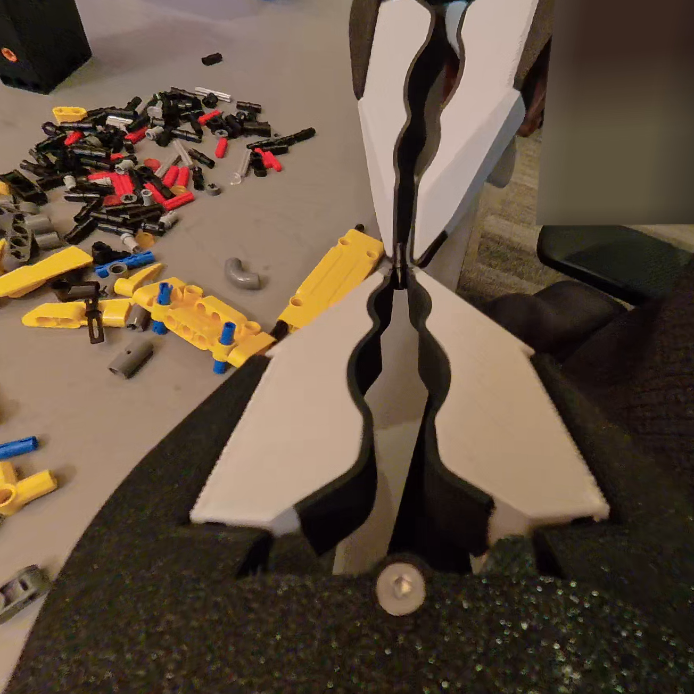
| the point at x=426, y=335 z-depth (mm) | 102 |
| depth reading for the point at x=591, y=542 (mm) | 59 |
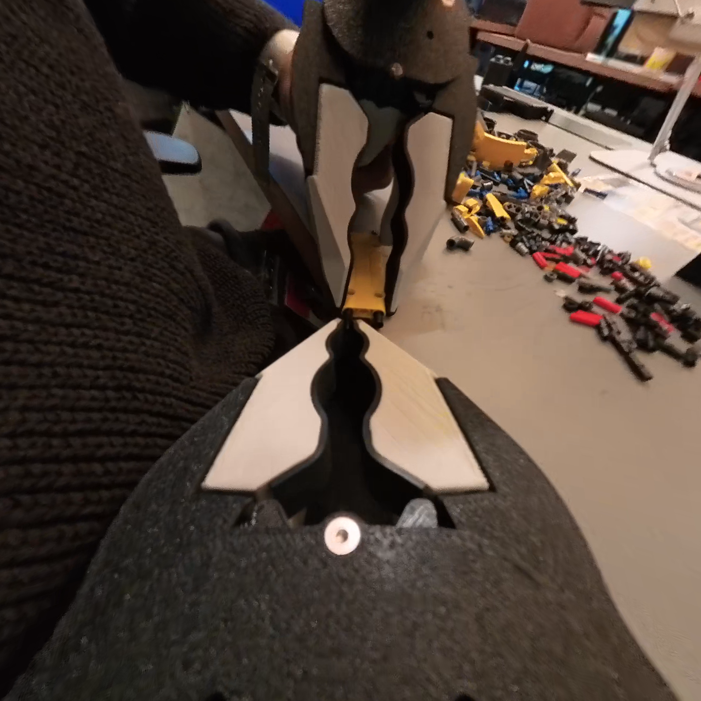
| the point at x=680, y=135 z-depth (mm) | 1401 |
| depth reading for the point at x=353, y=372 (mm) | 141 |
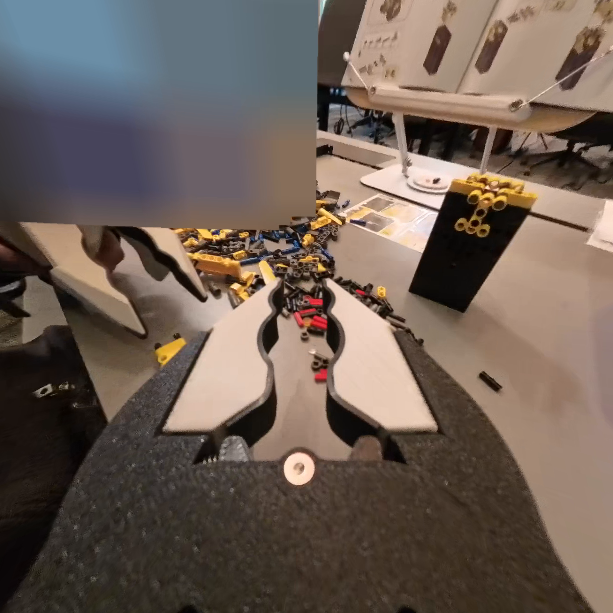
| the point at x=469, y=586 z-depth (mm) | 39 |
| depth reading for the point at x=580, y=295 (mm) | 273 |
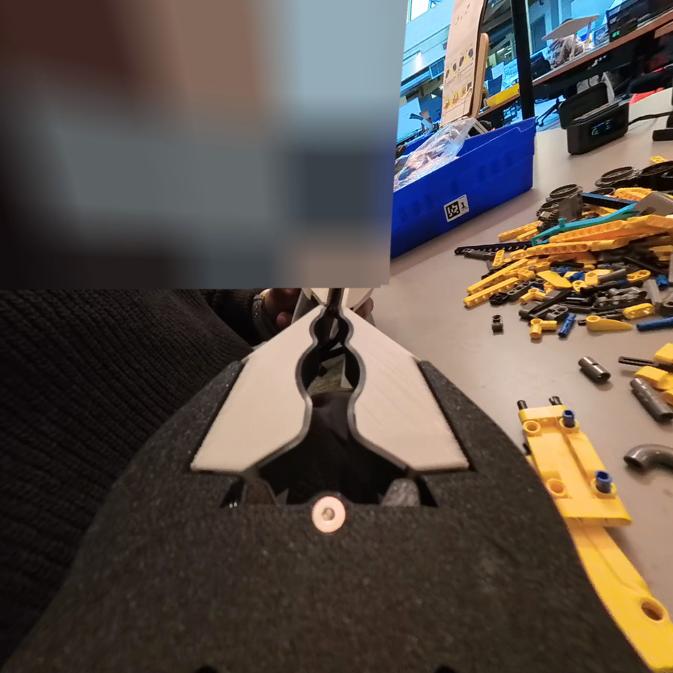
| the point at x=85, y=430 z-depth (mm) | 142 |
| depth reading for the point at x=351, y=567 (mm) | 45 |
